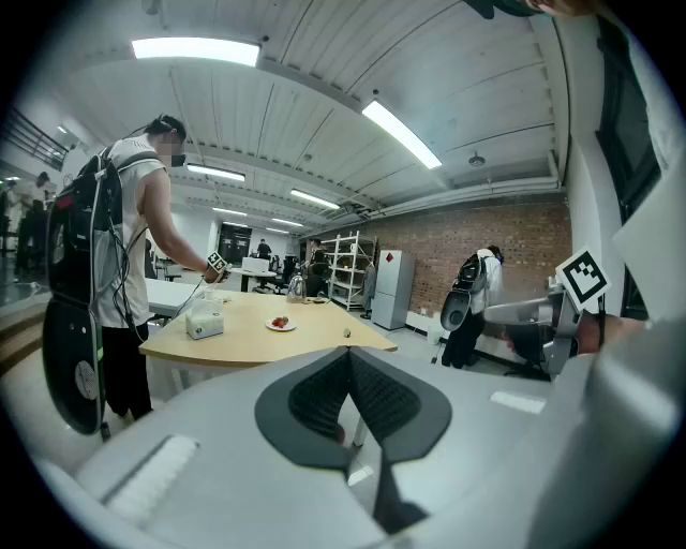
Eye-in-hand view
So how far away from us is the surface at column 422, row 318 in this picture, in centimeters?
It's about 290.3 cm away.
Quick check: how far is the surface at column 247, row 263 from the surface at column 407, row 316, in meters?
Approximately 3.356 m.
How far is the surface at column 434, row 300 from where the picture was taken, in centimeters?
277.3 cm or so.
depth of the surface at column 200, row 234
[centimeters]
About 440.2 cm from the camera.
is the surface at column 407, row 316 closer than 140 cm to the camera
no
